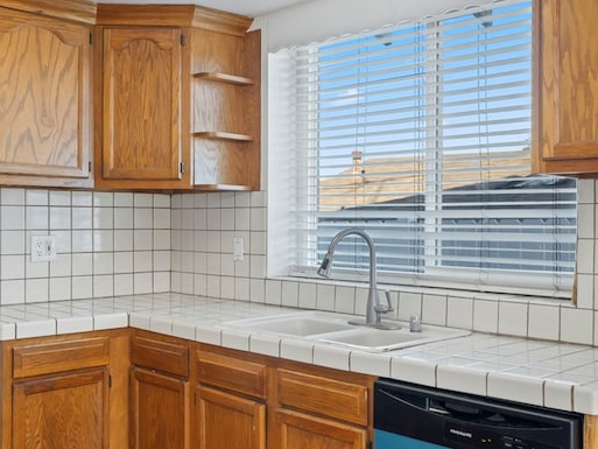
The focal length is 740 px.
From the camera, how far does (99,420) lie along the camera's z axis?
2.87m

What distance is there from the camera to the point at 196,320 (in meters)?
2.75

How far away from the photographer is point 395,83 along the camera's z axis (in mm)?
2887

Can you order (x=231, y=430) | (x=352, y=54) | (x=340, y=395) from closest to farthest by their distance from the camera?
(x=340, y=395), (x=231, y=430), (x=352, y=54)

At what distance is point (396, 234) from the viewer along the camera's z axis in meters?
2.86

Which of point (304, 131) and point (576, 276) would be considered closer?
point (576, 276)

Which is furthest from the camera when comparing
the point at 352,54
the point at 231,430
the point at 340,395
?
the point at 352,54

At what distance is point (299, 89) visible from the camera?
129 inches

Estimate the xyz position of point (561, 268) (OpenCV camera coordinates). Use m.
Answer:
(0.85, 0.14, 2.37)

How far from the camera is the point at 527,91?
247cm

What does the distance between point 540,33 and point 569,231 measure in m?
0.70

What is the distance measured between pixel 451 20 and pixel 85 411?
2.02m

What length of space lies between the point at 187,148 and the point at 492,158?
4.18ft

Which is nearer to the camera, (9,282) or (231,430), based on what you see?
(231,430)

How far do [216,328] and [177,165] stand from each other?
2.77ft

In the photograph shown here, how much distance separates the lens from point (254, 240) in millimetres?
3287

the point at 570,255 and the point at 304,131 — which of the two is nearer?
the point at 570,255

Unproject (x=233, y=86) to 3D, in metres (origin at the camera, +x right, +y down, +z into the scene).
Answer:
(-0.29, -0.61, 3.27)

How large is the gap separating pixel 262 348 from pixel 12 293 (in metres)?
1.39

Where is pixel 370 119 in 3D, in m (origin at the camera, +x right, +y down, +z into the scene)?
(0.29, -0.43, 2.99)

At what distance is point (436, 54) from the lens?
2.72m

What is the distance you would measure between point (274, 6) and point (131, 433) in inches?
72.2

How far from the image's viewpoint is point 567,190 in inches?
92.8
